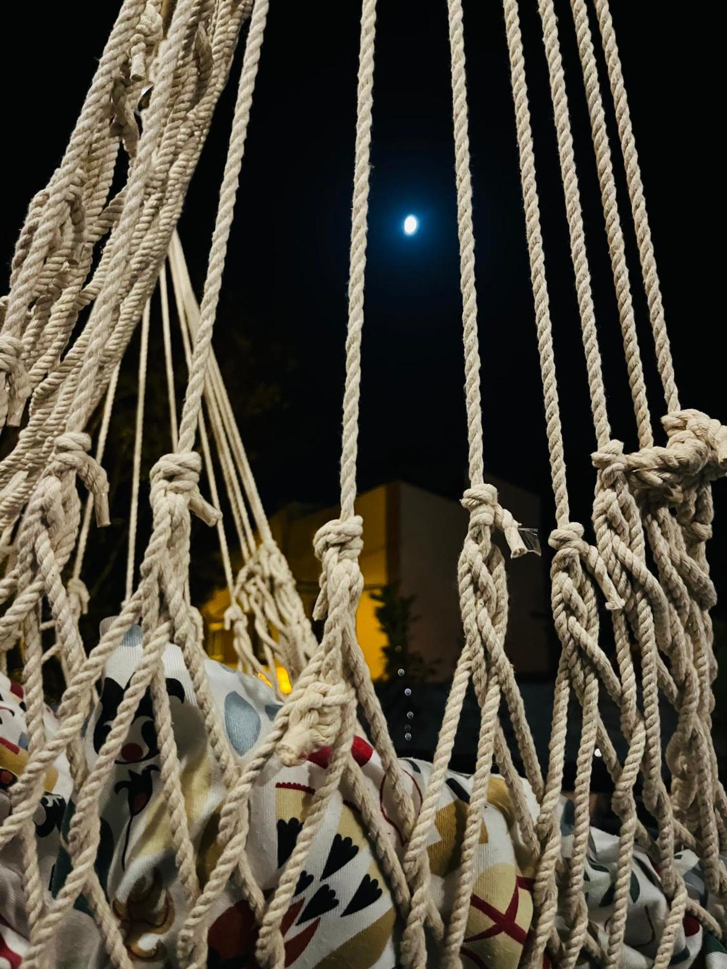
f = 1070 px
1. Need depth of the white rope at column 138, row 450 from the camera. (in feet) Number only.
4.2
